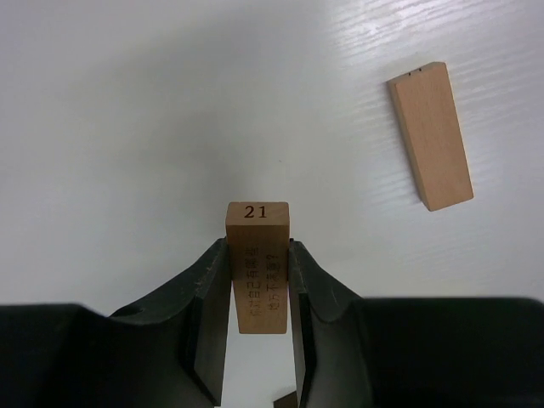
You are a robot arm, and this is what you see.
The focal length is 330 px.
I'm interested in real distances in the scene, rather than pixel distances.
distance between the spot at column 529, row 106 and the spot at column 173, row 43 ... 18.7 cm.
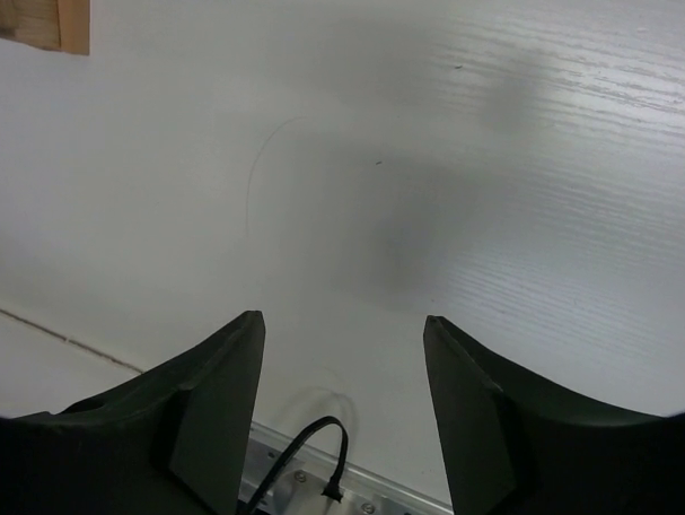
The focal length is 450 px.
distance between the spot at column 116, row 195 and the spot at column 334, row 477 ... 27.4 cm.
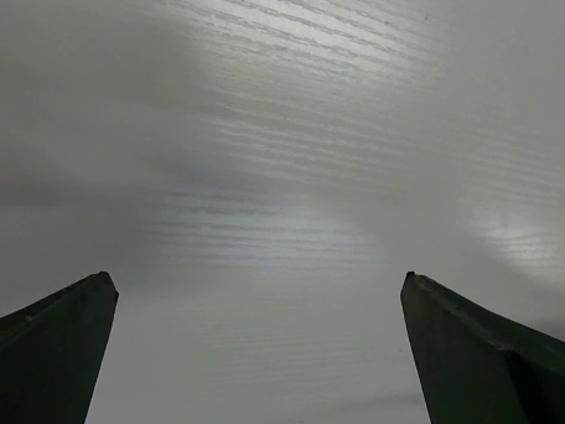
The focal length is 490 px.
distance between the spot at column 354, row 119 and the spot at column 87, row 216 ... 10.8 cm.
